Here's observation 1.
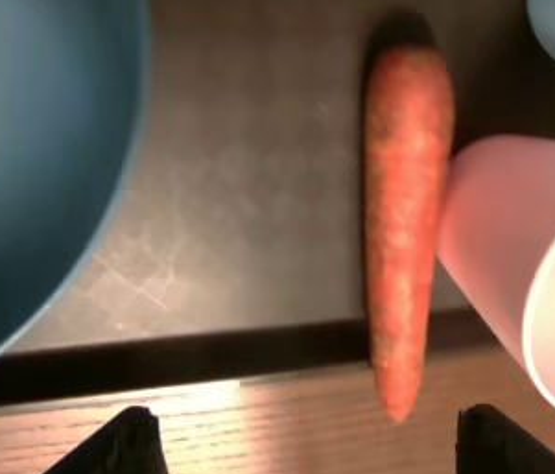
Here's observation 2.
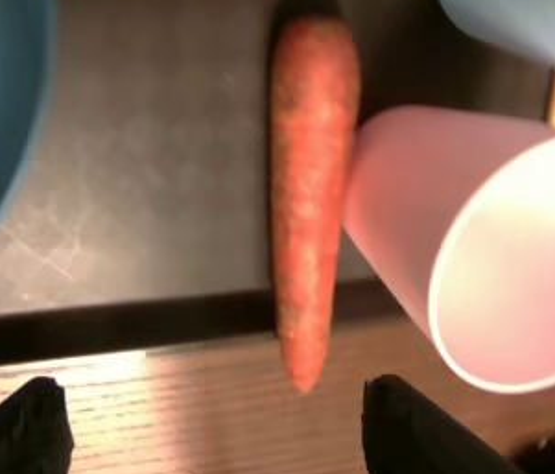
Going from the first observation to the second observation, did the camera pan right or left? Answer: Right
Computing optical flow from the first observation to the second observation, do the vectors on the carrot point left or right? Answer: Left
